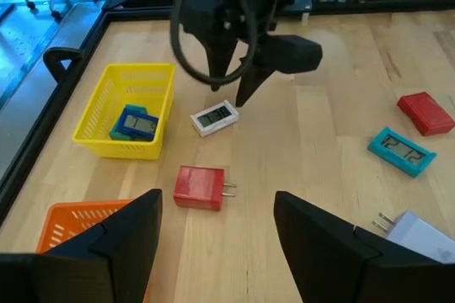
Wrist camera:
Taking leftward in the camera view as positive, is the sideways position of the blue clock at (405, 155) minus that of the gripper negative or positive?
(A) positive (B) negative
(B)

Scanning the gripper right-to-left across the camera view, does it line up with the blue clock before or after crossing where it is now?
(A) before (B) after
(A)

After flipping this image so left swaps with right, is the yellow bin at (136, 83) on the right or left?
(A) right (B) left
(A)

